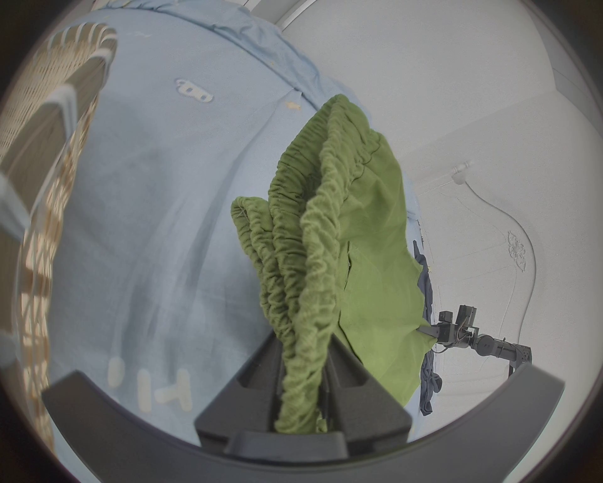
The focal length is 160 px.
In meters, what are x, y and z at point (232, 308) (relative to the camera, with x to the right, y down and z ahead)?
(-0.044, 0.043, 0.095)

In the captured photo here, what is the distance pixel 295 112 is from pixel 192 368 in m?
0.36

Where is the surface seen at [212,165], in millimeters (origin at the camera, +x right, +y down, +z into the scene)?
(-71, -61, 113)

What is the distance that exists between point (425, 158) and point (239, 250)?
5.705 feet

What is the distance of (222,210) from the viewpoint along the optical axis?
0.11 metres

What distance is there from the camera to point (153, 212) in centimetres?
7.5

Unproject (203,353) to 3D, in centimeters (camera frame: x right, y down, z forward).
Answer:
(-5.6, 6.4, 7.2)

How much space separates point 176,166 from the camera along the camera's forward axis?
92mm

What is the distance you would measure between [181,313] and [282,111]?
29.2 cm

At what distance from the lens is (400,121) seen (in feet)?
3.56

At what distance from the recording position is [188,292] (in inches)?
3.11

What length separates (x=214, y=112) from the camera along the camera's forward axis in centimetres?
12.7

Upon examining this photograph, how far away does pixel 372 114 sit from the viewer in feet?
3.53

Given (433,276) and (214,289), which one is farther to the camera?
(433,276)

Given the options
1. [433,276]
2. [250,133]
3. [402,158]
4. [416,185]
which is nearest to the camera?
[250,133]

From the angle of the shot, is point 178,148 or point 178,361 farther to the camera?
point 178,148

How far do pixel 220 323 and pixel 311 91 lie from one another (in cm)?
49.0

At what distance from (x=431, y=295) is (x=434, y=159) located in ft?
3.92

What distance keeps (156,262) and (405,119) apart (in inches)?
69.32

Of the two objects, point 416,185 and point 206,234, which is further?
point 416,185

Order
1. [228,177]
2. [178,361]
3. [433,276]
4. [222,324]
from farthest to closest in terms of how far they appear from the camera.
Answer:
1. [433,276]
2. [228,177]
3. [222,324]
4. [178,361]

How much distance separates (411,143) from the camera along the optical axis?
1.23 m

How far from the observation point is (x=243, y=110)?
0.516 feet
